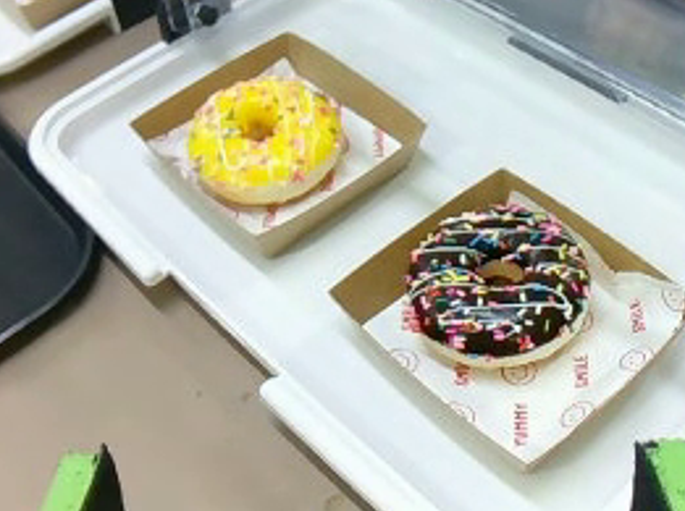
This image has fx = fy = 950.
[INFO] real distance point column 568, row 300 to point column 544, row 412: 5.7 cm.
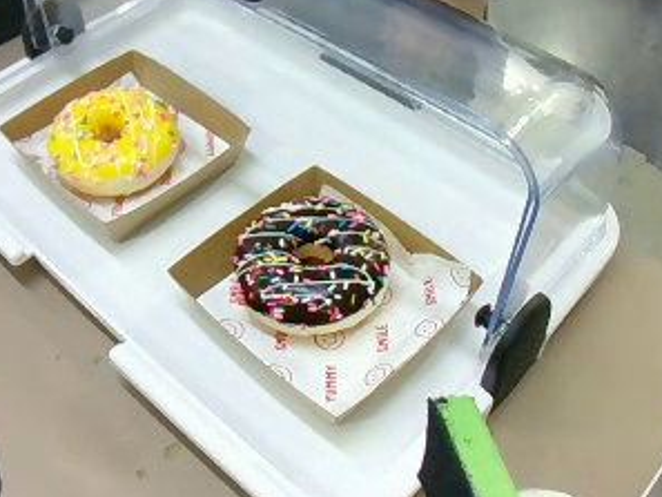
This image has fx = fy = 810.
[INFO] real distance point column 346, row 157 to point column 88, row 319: 21.9 cm.
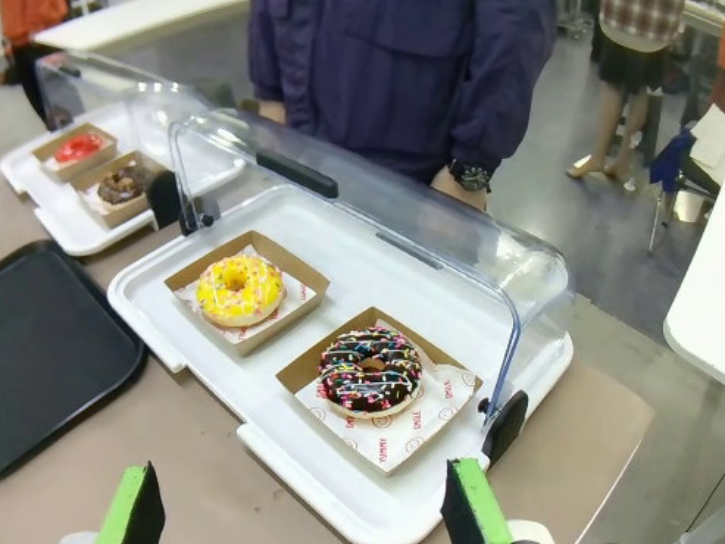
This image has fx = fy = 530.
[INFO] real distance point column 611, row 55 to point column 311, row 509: 234.3 cm.
